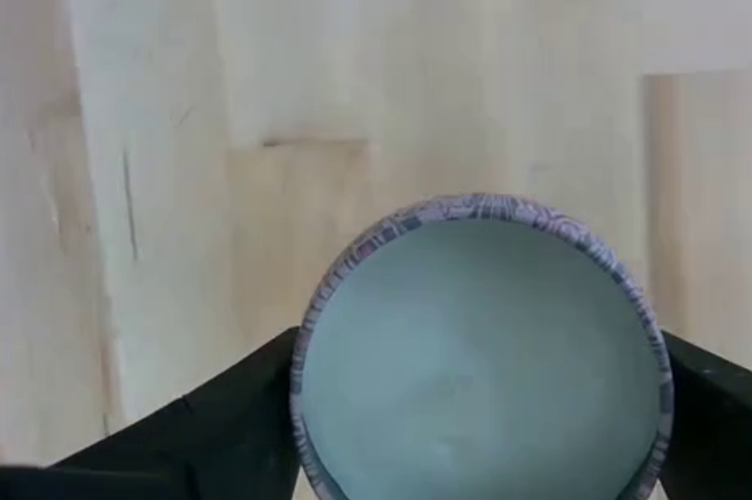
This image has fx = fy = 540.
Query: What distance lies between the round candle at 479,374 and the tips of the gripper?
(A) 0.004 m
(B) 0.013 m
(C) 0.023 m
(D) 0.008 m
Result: C
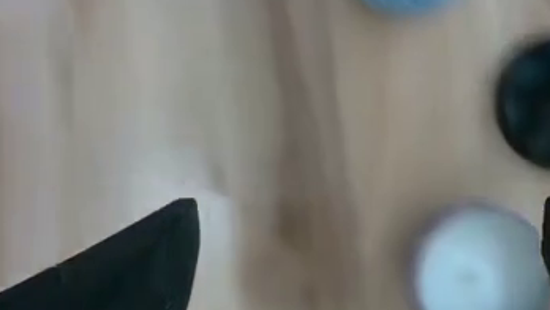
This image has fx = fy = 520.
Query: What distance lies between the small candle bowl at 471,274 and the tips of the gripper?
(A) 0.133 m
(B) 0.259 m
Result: A
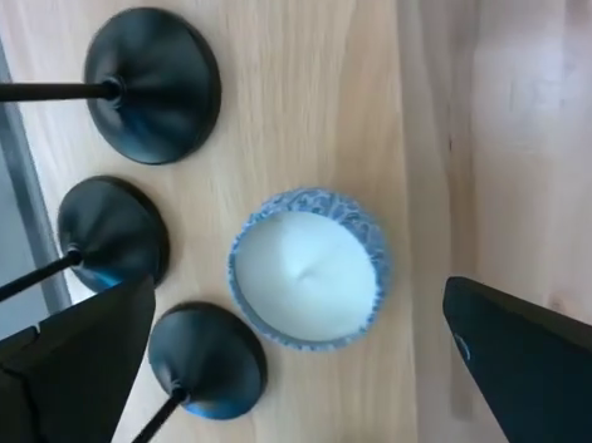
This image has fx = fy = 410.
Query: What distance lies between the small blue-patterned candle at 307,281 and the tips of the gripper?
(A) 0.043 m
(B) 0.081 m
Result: A
